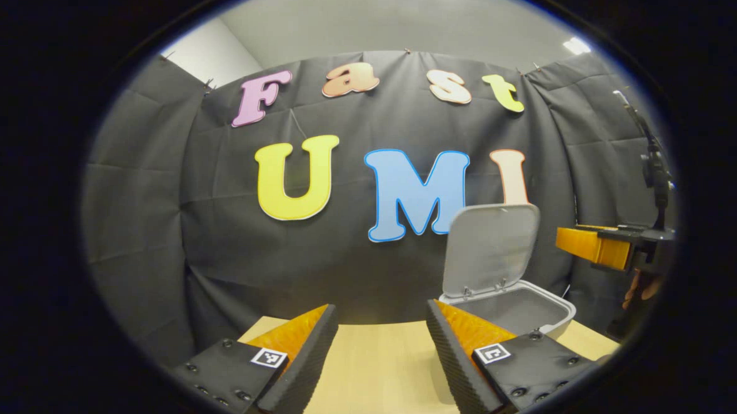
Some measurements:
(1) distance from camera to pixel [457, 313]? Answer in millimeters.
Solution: 105 mm.
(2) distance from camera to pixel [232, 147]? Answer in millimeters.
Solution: 621 mm.
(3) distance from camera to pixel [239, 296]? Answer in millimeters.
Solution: 638 mm.
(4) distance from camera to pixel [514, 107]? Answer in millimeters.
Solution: 505 mm.
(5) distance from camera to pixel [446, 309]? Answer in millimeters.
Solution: 113 mm.
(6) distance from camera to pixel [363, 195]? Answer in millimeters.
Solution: 599 mm.
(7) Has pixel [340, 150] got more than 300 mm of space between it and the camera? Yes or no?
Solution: Yes.
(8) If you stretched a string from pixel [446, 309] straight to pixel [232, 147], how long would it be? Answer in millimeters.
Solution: 849 mm.
